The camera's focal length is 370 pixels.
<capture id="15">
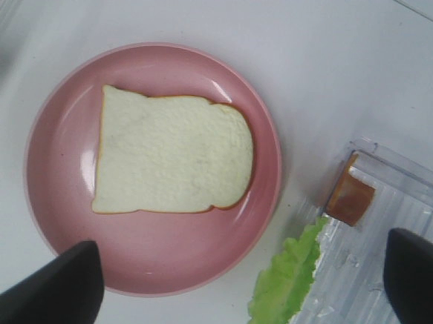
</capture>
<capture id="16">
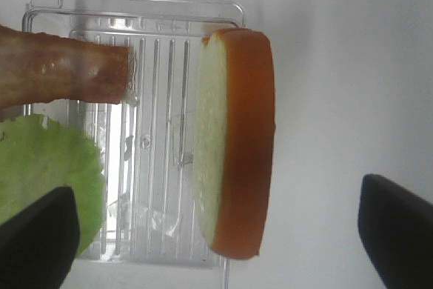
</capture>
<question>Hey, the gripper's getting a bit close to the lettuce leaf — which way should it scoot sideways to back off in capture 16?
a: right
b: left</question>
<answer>a</answer>
